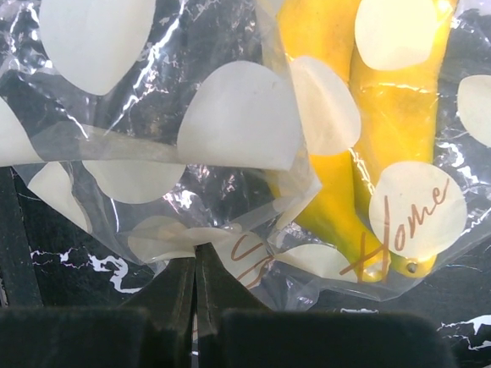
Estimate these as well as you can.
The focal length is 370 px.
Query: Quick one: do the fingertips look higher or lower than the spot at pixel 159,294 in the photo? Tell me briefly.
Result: In the photo, the fingertips appear higher than the spot at pixel 159,294.
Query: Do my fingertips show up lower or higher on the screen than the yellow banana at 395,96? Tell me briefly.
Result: In the picture, the fingertips appear lower than the yellow banana at 395,96.
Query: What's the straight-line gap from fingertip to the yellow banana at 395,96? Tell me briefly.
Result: The distance separating the yellow banana at 395,96 from the fingertips is 9.1 centimetres.
